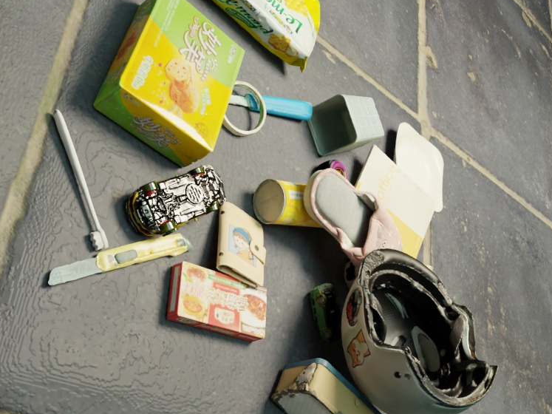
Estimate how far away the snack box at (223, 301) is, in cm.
92.3
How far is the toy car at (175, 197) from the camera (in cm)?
91.2
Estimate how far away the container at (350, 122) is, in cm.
122.2
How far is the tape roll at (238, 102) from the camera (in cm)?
106.5
